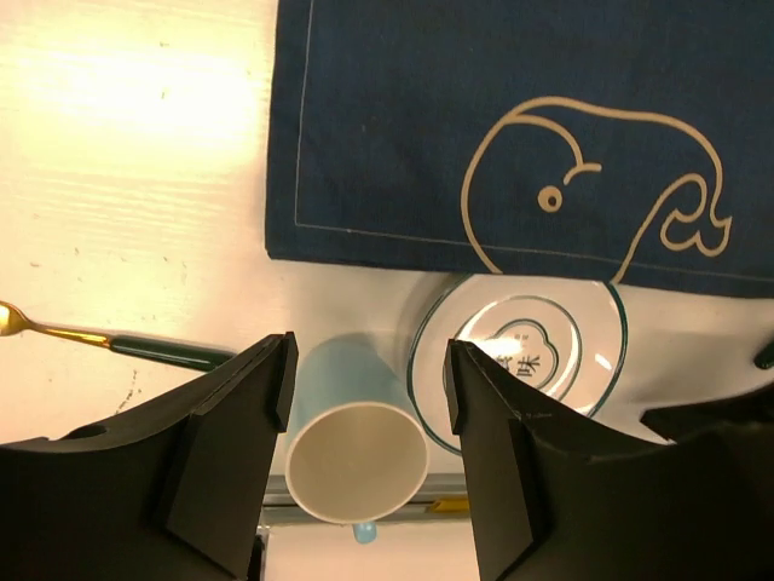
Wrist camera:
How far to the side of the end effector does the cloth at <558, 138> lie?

12.2 centimeters right

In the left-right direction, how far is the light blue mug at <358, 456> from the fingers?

1.2 centimeters left

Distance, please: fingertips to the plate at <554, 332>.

about 26.8 centimeters

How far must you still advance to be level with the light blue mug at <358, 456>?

about 2.6 centimeters

